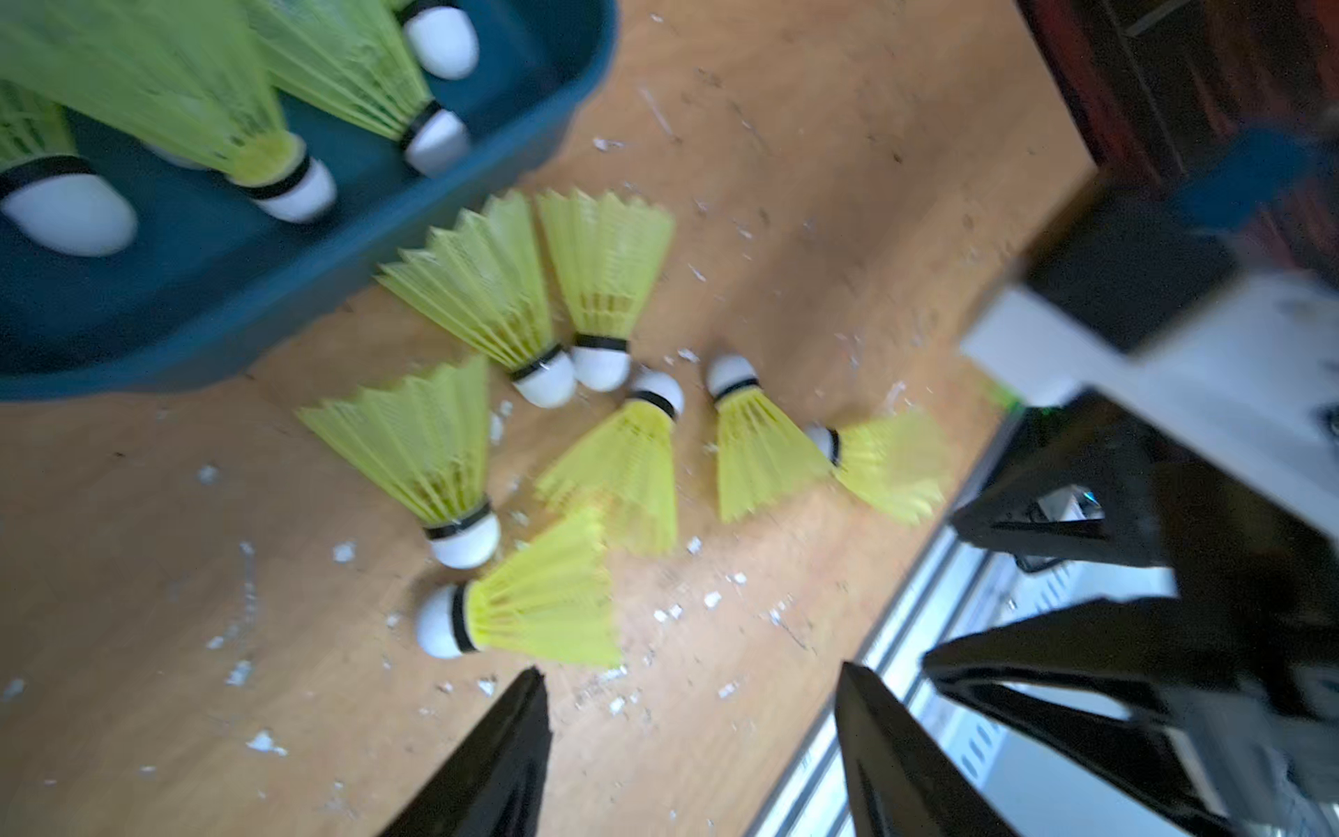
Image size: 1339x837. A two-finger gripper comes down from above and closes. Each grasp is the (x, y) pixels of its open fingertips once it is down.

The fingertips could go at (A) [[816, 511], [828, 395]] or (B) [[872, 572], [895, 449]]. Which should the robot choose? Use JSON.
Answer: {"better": "A", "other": "finger_hits_object"}

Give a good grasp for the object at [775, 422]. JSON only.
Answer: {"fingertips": [[836, 513], [842, 405]]}

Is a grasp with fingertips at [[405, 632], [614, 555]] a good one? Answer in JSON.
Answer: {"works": true}

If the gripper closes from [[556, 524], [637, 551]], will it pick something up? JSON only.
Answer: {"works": false, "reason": "too_narrow"}

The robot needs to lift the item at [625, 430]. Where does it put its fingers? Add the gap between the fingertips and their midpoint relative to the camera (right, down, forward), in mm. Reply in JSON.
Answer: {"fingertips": [[532, 471], [621, 569]], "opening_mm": 62, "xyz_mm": [-48, 45, 223]}

